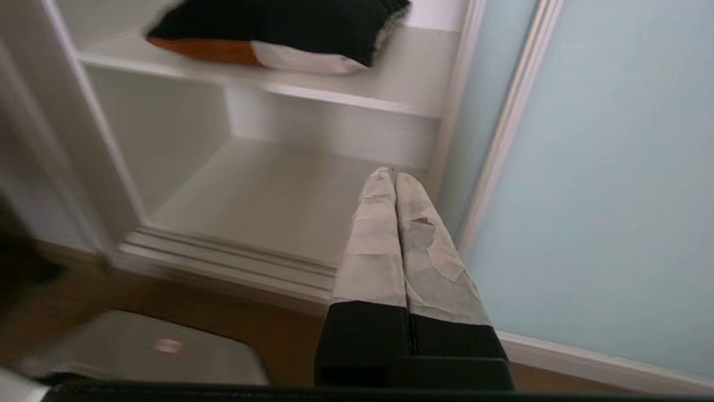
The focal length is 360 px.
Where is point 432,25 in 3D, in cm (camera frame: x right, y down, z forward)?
(18.9, -45.6, 93.0)

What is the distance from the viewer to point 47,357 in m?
0.552

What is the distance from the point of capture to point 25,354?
0.802 m

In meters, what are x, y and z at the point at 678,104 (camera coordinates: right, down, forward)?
(0.453, -0.139, 0.507)

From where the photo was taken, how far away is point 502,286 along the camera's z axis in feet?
2.729

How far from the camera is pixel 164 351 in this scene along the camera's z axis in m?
0.573

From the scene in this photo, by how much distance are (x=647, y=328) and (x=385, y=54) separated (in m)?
0.854

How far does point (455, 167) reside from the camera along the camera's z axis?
64.8 cm

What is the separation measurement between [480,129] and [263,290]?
63.9cm

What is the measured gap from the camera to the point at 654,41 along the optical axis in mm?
465

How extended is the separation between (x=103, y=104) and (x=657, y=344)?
138.2 centimetres

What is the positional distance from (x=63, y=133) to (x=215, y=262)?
432 millimetres

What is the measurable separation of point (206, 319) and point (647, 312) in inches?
40.08

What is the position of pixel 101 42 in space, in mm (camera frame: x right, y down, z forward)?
(-539, -335, 746)

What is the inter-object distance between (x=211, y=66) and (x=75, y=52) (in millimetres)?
280

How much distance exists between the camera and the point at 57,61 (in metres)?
0.679

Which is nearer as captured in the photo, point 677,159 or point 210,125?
point 677,159

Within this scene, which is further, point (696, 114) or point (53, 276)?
point (53, 276)

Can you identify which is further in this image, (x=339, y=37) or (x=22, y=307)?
(x=22, y=307)

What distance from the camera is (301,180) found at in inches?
43.12

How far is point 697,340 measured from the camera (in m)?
0.813
